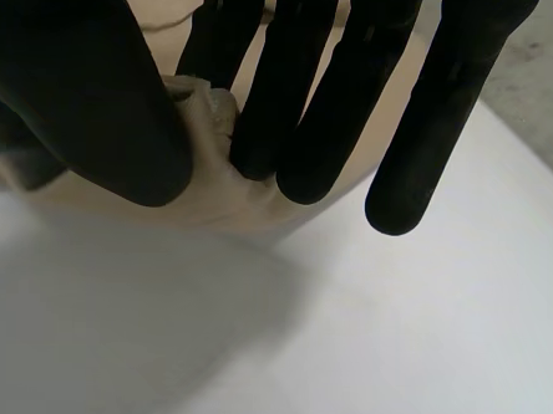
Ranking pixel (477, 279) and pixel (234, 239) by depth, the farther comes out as pixel (477, 279).
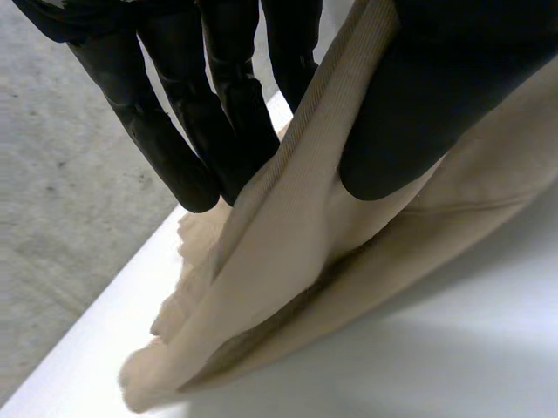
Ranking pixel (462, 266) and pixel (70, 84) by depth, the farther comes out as pixel (70, 84).
